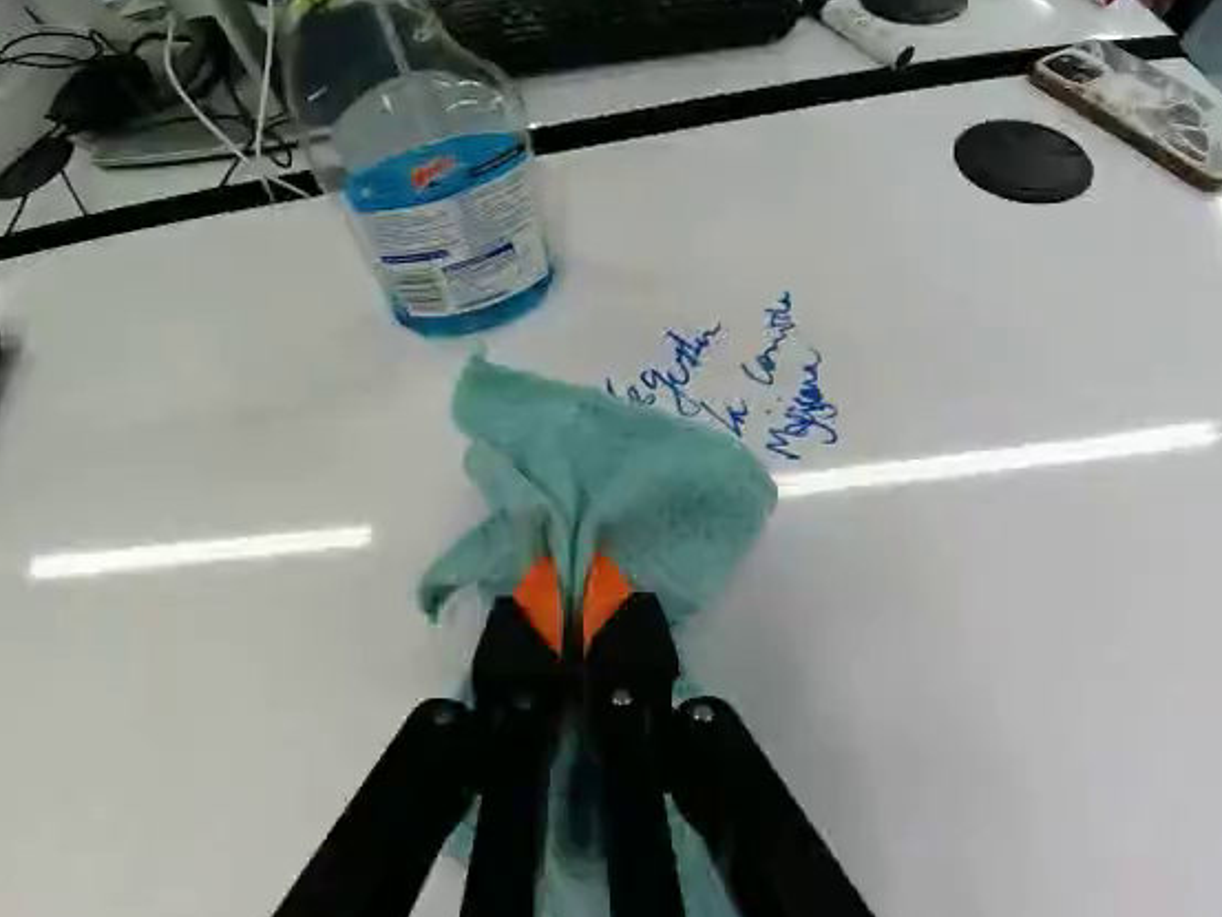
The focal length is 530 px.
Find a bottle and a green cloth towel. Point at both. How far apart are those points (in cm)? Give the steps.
Bottle: at (427, 157), depth ~ 24.9 cm
Green cloth towel: at (580, 469), depth ~ 16.3 cm
Difference across the image ~ 16.6 cm
Depth difference = 24.9 - 16.3 = 8.6 cm
Straight-line distance = sqrt(difference across the image**2 + depth difference**2) = sqrt(16.6**2 + 8.6**2) = 18.7 cm
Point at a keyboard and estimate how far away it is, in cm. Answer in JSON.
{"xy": [588, 20], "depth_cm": 43.6}
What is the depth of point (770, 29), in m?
0.431
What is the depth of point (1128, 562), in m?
0.248
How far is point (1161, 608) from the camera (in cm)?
23.7
